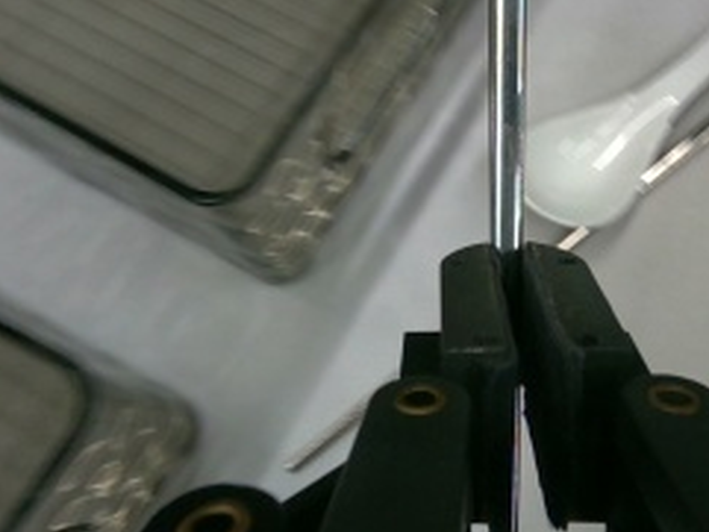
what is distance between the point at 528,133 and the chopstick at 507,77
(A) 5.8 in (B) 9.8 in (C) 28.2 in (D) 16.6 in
(A) 5.8 in
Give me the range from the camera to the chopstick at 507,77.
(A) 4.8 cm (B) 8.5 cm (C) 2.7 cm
(B) 8.5 cm
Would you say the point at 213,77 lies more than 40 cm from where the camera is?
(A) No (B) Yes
(A) No
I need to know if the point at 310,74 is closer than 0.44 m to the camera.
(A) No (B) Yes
(B) Yes
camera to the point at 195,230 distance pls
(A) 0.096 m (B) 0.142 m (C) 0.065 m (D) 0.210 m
(D) 0.210 m
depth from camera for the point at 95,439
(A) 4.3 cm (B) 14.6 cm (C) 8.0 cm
(B) 14.6 cm
